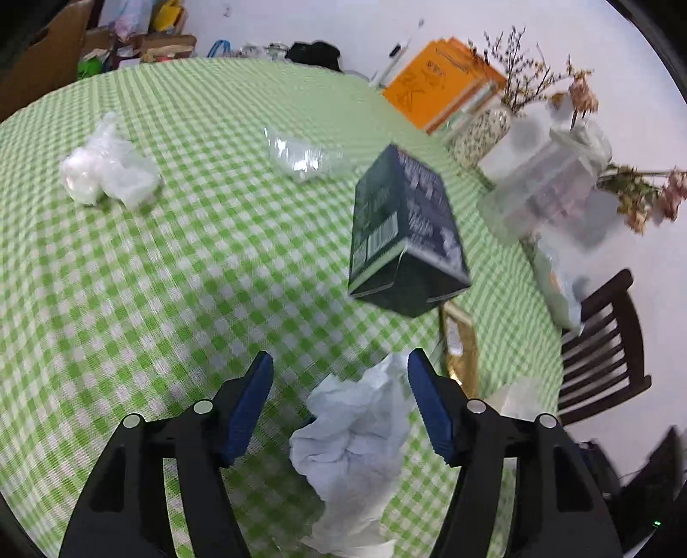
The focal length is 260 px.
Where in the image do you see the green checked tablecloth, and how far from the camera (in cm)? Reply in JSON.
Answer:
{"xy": [172, 266], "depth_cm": 11.1}

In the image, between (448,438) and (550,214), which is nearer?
(448,438)

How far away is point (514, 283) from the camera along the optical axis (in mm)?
333

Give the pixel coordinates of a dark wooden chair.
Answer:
(606, 344)

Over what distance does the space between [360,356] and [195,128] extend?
20.9 cm

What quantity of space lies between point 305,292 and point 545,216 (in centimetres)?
47.3

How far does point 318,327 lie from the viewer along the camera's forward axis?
13.9 cm

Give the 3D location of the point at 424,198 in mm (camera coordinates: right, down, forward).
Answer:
(54, -58, 157)

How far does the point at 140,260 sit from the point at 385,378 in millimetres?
132

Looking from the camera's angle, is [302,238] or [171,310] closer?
[171,310]

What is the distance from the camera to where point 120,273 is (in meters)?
0.094

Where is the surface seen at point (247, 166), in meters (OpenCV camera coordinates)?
(-0.067, -0.089, 0.168)

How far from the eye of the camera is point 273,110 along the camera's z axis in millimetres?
226

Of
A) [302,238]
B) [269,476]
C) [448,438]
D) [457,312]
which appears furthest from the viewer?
[457,312]

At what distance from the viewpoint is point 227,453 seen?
56 millimetres

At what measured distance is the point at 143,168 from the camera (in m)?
0.122

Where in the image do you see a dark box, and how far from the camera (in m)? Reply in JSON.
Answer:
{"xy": [404, 232], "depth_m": 0.130}

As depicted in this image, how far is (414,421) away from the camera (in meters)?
0.141

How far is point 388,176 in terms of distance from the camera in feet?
0.559

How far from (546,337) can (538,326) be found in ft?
0.110
